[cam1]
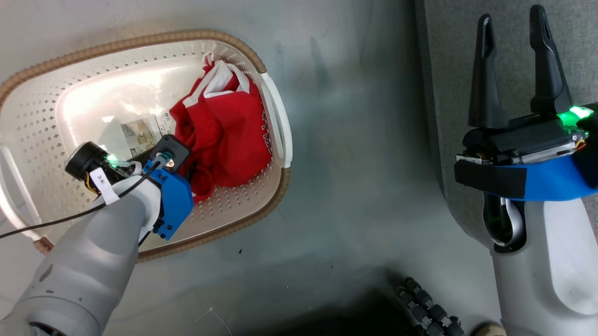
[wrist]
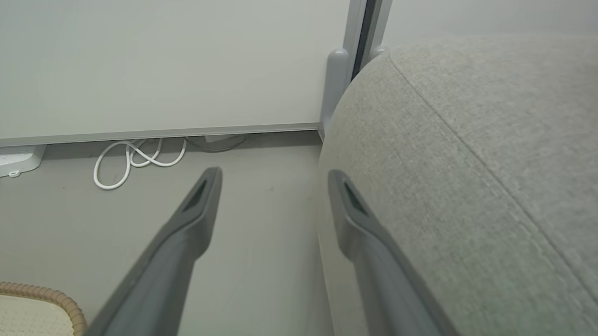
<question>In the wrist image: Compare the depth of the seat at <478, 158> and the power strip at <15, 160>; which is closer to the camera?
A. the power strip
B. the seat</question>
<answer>B</answer>
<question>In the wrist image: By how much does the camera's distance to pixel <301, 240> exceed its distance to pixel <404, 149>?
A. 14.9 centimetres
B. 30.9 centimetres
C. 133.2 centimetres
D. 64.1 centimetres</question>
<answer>B</answer>
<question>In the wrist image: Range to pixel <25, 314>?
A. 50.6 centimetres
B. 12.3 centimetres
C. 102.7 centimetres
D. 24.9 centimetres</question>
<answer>D</answer>
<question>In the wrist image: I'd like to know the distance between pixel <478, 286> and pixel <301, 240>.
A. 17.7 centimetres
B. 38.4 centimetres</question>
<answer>B</answer>
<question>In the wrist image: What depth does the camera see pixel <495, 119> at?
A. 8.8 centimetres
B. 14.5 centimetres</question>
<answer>B</answer>
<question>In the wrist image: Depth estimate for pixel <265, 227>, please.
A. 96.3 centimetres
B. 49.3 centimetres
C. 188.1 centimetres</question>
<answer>B</answer>
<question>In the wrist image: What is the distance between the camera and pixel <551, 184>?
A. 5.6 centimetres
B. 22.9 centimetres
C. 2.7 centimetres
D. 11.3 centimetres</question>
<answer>D</answer>
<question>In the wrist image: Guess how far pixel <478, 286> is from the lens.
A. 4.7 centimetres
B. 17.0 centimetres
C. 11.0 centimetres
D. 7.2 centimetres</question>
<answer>C</answer>
